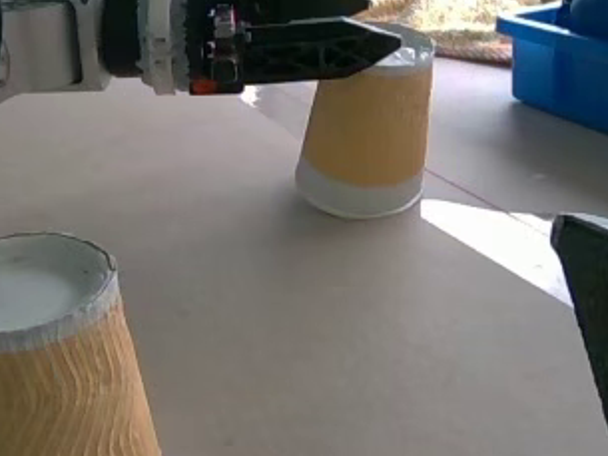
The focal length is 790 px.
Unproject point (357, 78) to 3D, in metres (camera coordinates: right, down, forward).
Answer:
(0.026, -0.075, 0.397)

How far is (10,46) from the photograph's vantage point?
35.5 centimetres

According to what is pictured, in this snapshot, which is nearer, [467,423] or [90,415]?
[90,415]

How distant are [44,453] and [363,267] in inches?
7.69

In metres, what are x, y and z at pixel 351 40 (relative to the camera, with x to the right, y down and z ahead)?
(0.022, -0.089, 0.378)

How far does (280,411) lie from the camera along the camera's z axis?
28.7 cm

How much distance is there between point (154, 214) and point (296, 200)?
0.076 m

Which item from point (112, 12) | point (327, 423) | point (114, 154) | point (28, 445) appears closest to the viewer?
point (28, 445)

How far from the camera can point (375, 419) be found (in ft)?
0.931

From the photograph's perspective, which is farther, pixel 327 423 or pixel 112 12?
pixel 112 12

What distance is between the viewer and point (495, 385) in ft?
0.983

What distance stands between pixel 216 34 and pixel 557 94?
30.0 cm

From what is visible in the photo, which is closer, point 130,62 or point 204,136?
point 130,62

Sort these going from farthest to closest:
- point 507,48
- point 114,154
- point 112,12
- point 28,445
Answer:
point 507,48
point 114,154
point 112,12
point 28,445

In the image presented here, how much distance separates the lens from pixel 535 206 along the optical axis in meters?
0.436

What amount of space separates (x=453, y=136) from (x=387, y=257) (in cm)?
17.1

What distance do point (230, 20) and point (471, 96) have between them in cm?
28.9

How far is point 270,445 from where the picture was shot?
10.69 inches

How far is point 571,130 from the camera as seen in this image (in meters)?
0.548

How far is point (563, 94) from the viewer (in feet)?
1.851

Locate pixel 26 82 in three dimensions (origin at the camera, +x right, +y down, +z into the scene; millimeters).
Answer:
(-134, -70, 366)

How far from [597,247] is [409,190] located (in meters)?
0.328

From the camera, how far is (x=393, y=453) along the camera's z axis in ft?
0.884
